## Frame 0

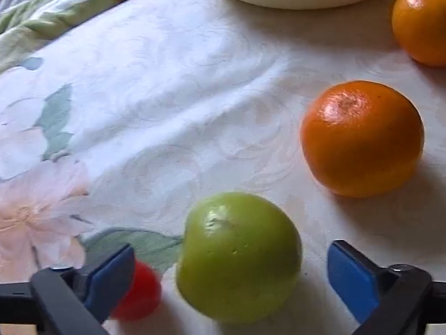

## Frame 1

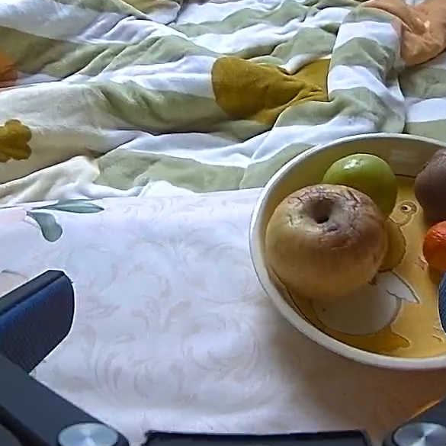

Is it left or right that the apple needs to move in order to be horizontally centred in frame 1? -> left
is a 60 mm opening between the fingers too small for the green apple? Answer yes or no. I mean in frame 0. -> no
